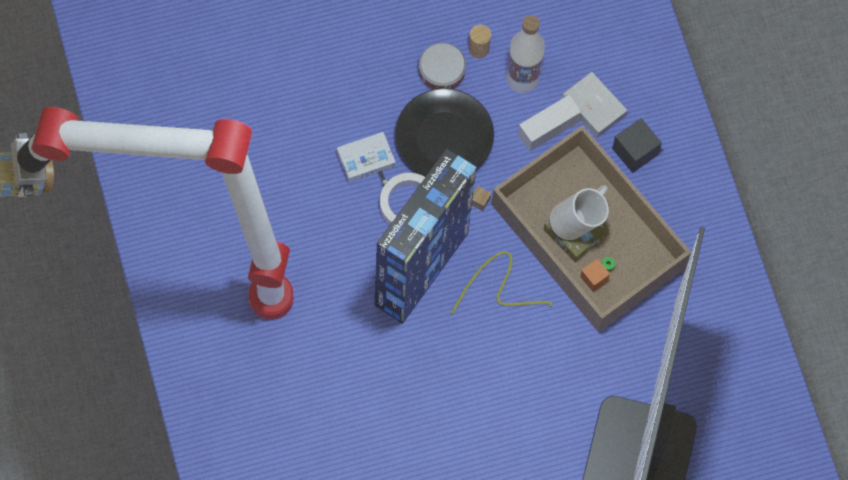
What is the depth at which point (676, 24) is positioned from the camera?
5.031 metres

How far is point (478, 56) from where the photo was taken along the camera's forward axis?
498.7 cm

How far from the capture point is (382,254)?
14.977ft

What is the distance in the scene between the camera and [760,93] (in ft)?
18.997

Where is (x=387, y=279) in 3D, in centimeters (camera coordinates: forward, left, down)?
(465.8, 6.1, 6.6)

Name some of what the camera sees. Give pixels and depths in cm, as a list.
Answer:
- mug (580,213): 485.0 cm
- cube (480,198): 487.0 cm

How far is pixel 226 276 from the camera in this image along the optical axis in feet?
15.861

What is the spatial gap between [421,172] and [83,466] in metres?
1.046

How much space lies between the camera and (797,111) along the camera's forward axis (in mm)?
5778

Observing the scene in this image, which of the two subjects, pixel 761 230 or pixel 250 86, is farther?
pixel 761 230

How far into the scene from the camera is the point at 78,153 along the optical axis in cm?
569.9

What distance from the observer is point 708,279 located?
4.858 meters

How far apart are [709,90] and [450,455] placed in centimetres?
137.3

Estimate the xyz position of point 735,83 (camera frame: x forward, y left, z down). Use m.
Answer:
(5.797, -0.651, -0.327)

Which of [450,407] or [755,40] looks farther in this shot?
[755,40]

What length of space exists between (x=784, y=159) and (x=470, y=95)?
103.9 cm

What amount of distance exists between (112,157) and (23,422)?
811 mm
